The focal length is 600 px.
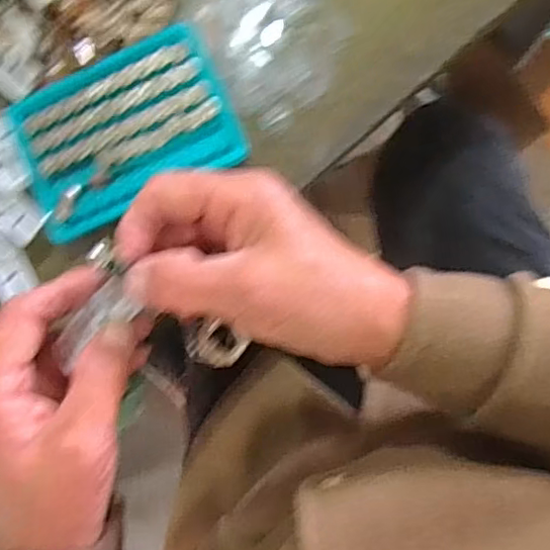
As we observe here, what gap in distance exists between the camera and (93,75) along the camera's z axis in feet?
1.193

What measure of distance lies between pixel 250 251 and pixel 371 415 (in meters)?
0.184

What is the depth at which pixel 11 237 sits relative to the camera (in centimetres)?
36.1

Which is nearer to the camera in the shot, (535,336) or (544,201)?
(535,336)

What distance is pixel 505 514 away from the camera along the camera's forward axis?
0.804 ft

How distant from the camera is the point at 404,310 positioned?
243mm

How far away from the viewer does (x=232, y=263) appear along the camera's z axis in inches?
9.43

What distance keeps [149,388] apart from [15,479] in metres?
0.664

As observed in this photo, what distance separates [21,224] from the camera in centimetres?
36.0

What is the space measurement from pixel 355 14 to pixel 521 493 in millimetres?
282

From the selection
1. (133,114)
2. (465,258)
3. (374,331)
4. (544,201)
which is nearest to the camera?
(374,331)

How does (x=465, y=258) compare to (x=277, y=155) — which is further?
(x=465, y=258)

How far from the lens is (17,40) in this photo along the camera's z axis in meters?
0.369

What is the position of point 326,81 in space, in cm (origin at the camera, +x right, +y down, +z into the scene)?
(3.1, -11.9, 36.9)

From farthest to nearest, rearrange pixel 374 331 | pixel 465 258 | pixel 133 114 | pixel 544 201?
pixel 544 201 > pixel 465 258 > pixel 133 114 > pixel 374 331

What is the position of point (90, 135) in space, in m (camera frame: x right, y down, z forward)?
(-0.113, -0.085, 0.359)

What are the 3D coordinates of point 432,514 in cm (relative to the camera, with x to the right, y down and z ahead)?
(6.4, 9.8, 24.7)

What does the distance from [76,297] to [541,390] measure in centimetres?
20.2

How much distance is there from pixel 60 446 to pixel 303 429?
215mm

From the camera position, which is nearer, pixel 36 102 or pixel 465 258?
pixel 36 102

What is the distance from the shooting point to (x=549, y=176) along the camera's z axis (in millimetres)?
1050

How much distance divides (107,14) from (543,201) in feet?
2.949

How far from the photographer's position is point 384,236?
478 millimetres
